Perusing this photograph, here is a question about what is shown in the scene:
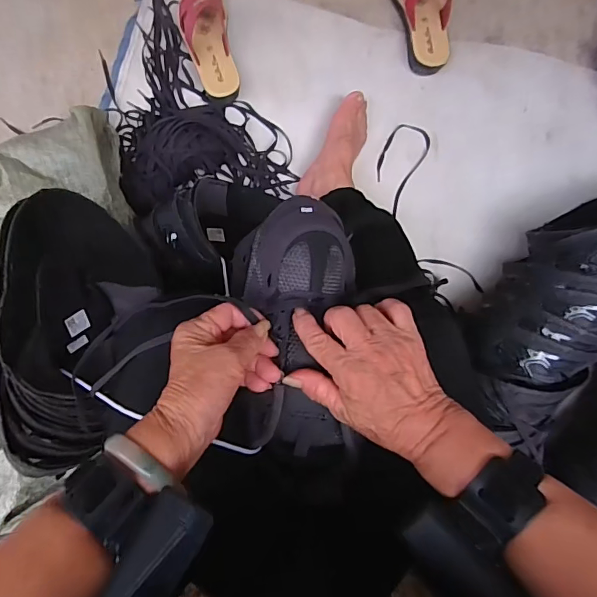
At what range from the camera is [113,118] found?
73.4 centimetres

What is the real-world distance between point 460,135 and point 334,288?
1.882ft

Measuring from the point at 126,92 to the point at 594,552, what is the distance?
0.830 metres

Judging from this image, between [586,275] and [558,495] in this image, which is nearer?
[558,495]

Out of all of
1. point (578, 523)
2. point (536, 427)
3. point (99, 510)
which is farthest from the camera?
point (536, 427)

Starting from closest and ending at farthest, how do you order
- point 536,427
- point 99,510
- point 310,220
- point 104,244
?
point 99,510 < point 310,220 < point 104,244 < point 536,427

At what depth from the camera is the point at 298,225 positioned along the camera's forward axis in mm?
406

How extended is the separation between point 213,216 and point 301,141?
0.235 m

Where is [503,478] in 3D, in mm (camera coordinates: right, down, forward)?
(130, 115, 321)

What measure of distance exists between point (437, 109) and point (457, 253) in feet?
0.864

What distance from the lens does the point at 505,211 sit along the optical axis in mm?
849

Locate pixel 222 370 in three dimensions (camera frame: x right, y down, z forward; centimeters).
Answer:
(-5.6, 5.0, 32.6)

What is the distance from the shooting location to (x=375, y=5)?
820mm

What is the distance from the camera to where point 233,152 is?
2.477ft

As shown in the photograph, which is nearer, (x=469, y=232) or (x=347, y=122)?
(x=347, y=122)

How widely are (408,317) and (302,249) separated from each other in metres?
0.104

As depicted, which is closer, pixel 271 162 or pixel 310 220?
pixel 310 220

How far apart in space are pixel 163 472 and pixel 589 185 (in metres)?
0.871

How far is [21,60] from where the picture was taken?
737 millimetres

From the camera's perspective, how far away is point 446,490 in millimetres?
336

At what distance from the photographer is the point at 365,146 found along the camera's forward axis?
0.805 m

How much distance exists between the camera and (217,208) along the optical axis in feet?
2.277

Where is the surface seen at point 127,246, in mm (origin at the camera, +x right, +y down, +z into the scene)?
(-183, -56, 461)
